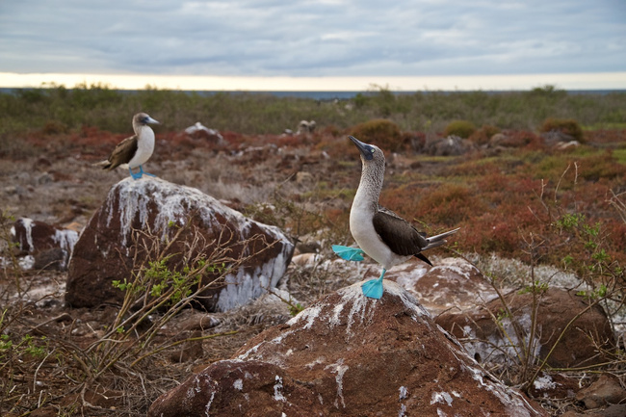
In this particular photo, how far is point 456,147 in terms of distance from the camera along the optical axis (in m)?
18.0

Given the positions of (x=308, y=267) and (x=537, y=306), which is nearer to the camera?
(x=537, y=306)

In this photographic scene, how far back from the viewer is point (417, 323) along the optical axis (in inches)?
110

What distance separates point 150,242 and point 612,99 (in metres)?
39.2

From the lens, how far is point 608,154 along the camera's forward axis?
47.0ft

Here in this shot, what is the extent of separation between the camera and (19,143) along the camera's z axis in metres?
17.7

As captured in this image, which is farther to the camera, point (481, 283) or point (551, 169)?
point (551, 169)

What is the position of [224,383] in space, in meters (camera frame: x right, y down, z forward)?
(-0.37, 0.73, 2.38)

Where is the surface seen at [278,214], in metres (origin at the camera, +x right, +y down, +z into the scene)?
(-0.43, 0.07, 7.15)

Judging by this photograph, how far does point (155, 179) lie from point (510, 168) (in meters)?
10.9

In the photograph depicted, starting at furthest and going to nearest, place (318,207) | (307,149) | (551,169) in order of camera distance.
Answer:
1. (307,149)
2. (551,169)
3. (318,207)

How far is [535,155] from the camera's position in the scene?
15453 mm

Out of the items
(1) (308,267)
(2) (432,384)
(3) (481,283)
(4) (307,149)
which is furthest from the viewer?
(4) (307,149)

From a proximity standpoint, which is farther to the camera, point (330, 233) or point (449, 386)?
point (330, 233)

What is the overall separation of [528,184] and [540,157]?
4841 mm

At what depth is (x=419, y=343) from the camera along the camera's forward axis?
2.67 m

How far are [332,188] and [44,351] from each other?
988 cm

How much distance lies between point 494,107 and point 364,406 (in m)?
29.7

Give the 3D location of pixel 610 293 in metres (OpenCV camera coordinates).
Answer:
(1.91, 0.55, 3.67)

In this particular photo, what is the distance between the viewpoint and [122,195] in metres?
5.43

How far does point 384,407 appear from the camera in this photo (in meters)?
2.49

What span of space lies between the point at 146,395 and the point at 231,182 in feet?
32.1

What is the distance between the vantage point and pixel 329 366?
2613 millimetres
